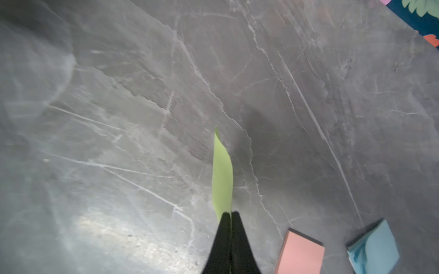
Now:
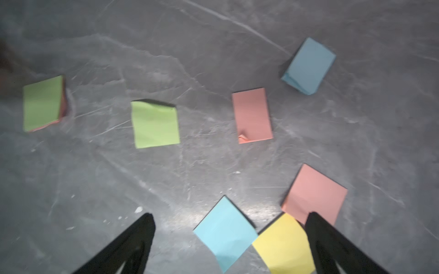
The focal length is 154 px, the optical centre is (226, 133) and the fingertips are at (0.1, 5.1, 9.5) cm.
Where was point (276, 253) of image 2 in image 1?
out of view
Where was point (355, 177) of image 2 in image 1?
out of view
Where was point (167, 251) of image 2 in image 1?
out of view
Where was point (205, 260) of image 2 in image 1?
out of view
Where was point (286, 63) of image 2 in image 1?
[356, 233]
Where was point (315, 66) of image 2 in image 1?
[382, 258]
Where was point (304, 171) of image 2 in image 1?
out of view
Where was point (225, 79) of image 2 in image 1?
[289, 206]
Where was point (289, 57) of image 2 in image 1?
[360, 227]
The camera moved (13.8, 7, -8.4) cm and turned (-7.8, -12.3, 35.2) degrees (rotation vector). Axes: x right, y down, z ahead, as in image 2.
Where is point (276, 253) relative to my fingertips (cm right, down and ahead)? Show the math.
Match in image 1: out of view, so can't triangulate
Estimated depth ≈ 23.9 cm
Right of the camera ≈ 7.7 cm
Down from the camera ≈ 17.4 cm
From the fingertips = (right, down, depth) − fingertips = (7.7, 17.4, 23.9) − (0.1, 5.1, 9.5) = (7.6, 12.3, 14.4) cm
Would the fingertips close on that exact spot? no
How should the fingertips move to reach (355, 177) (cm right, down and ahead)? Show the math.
Match in image 1: out of view, so can't triangulate
Estimated depth ≈ 23.6 cm
Right of the camera ≈ 19.8 cm
Down from the camera ≈ 6.4 cm
From the fingertips = (right, down, depth) − fingertips = (19.8, 6.4, 23.6) − (0.1, 5.1, 9.5) = (19.7, 1.3, 14.1) cm
Would the fingertips close on that exact spot? no
